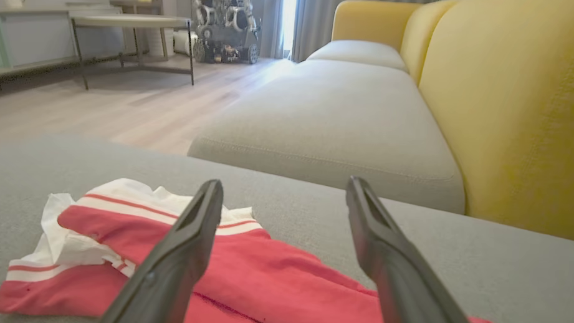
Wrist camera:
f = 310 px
Q1. How far is the point at 257,37 from where the picture was taken?
(A) 3.4 metres
(B) 1.6 metres
A1. A

Q2. How far is the garment at 267,280 from where the picture was taken?
(A) 0.1 metres
(B) 0.2 metres
A2. B

Q3. How far is the point at 221,62 from where the picture was taken?
(A) 0.8 metres
(B) 1.3 metres
(C) 3.3 metres
(D) 2.1 metres
A3. C

Q4. How far is the point at 40,60 from where the picture was taken?
(A) 0.9 metres
(B) 2.0 metres
A4. B

